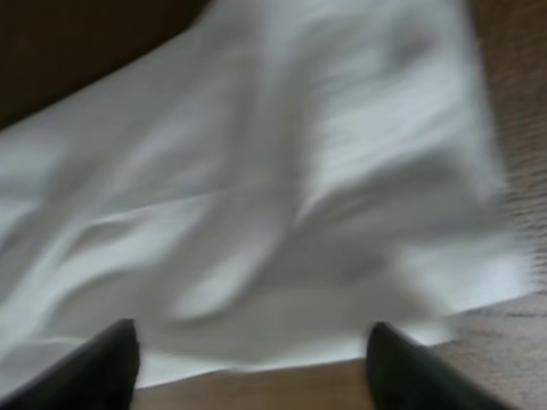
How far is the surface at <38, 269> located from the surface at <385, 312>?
16.8 cm

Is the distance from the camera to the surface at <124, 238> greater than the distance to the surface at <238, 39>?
yep

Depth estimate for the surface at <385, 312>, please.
15.6 cm

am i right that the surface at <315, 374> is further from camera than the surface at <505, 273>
yep

